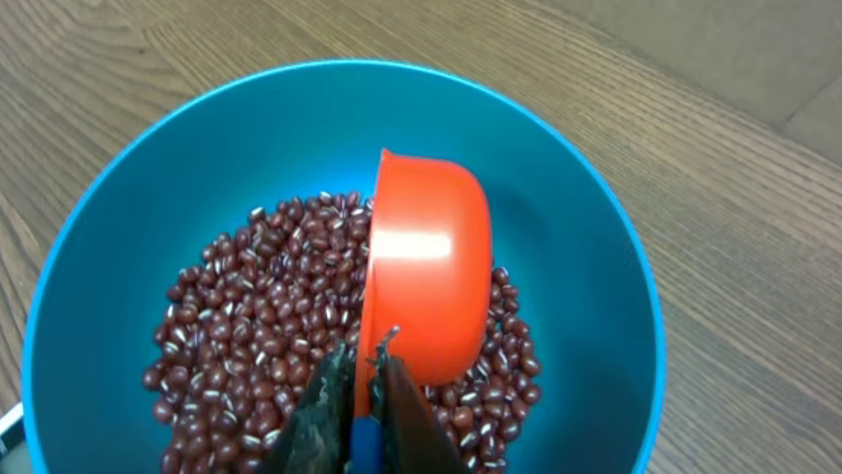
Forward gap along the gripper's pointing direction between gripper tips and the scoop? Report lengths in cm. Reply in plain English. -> Something like 2.3 centimeters.
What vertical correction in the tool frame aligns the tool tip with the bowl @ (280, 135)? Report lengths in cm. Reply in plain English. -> Should be 1.5 centimeters up.
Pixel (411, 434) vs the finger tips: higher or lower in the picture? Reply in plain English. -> In the picture, pixel (411, 434) appears lower than the finger tips.
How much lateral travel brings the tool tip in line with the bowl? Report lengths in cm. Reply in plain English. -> About 3.7 centimeters to the left, I think.
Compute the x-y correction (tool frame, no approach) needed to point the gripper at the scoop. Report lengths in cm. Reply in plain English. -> Jog 1.2 centimeters to the right and 1.0 centimeters up.
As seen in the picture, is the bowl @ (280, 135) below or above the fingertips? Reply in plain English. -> In the picture, the bowl @ (280, 135) is above the fingertips.
